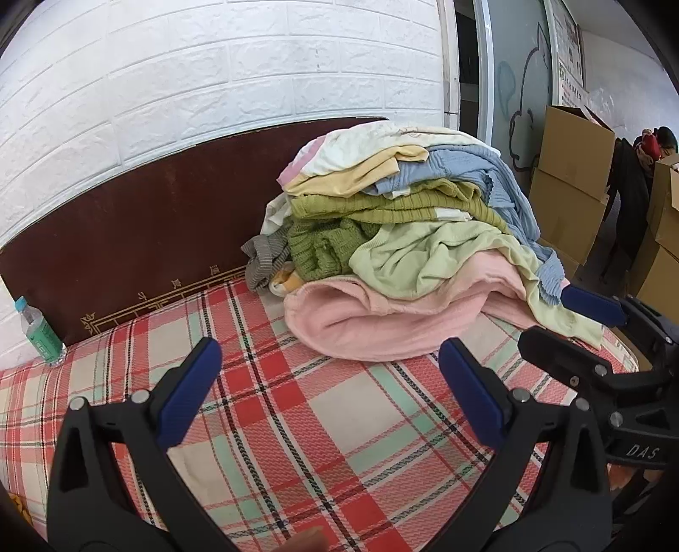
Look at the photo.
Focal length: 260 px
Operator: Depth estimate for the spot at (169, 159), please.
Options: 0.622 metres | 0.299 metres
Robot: 0.299 metres
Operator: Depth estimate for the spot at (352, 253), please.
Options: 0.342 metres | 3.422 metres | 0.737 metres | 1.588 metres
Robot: 0.342 metres
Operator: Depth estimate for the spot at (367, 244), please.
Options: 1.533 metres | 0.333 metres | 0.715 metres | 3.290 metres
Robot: 0.333 metres
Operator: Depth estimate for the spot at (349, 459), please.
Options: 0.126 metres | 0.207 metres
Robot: 0.207 metres
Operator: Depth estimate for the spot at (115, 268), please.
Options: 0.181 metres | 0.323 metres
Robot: 0.323 metres
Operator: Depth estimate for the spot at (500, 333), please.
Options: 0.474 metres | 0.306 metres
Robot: 0.306 metres
